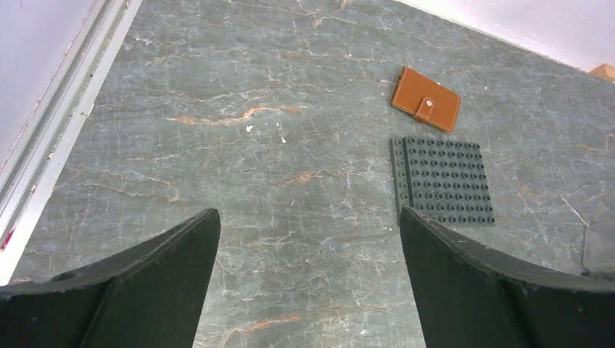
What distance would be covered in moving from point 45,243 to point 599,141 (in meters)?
0.865

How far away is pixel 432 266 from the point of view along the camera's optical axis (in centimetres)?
10.8

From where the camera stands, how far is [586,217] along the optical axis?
517mm

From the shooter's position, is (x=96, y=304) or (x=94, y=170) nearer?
(x=96, y=304)

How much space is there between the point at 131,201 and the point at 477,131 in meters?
0.511

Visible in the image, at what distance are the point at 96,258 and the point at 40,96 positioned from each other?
0.675 ft

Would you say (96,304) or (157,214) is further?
(157,214)

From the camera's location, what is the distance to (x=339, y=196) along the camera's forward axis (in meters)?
0.415

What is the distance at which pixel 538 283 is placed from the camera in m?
0.062

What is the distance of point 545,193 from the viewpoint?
50.9 centimetres

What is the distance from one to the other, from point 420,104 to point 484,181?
148 millimetres

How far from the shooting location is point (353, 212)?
1.357 ft

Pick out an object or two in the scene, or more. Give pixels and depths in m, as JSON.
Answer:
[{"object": "table", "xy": [217, 109], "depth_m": 0.408}, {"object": "closed card holder", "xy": [426, 98], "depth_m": 0.477}, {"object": "studded plate", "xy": [446, 181], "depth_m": 0.442}]

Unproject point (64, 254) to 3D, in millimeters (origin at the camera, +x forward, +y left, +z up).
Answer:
(319, 255, -81)

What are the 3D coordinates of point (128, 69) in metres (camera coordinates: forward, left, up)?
(0.394, 0.233, 0.134)

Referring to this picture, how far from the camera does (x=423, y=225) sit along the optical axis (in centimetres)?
11.7

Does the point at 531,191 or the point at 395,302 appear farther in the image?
the point at 531,191

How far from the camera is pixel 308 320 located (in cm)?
35.9
